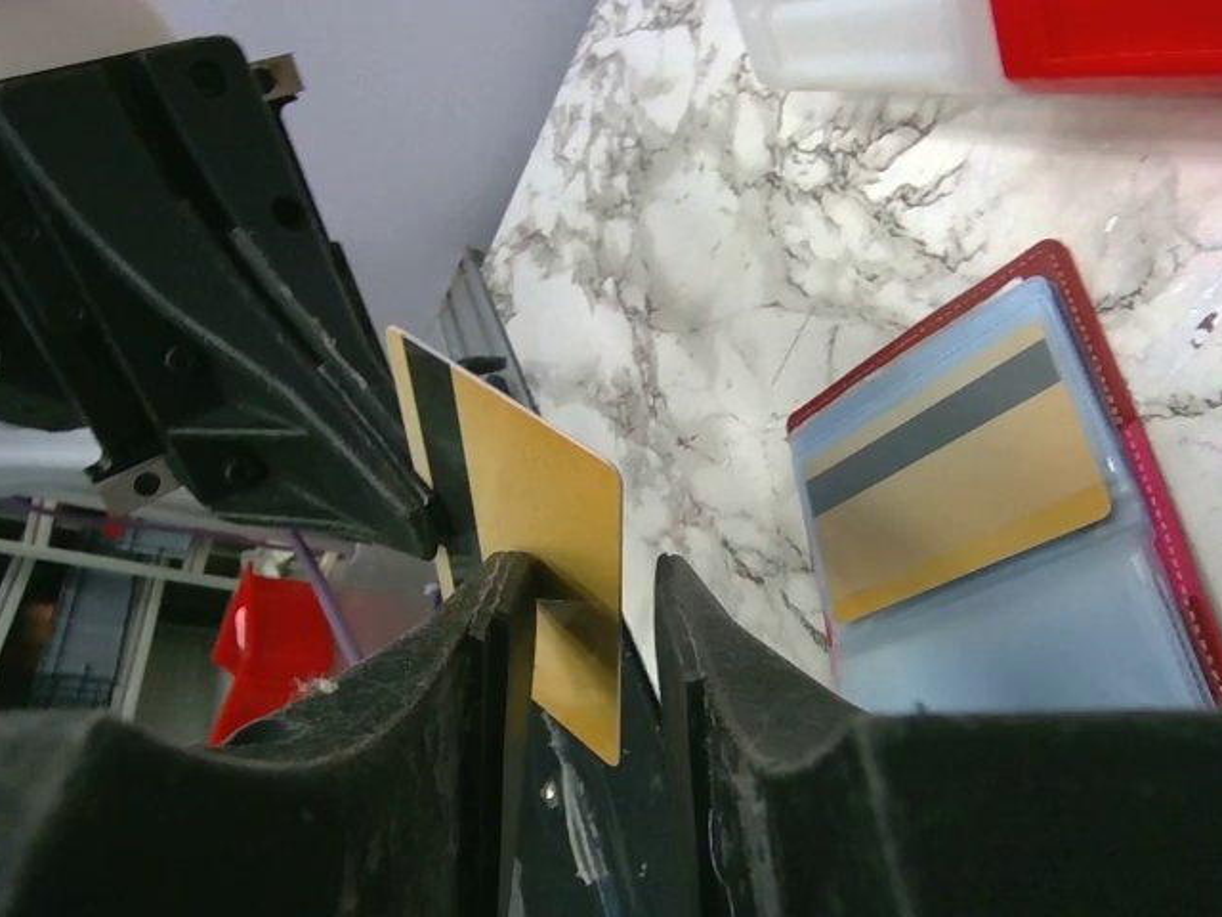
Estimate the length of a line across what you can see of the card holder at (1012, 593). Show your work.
Real span ≈ 9.6 cm
Edge pixels: (824, 598), (1154, 467)
Span in the image = √((1154 − 824)² + (598 − 467)²) = 355 px
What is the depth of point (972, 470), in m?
0.21
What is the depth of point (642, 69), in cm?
48.1
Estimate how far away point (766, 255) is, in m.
0.33
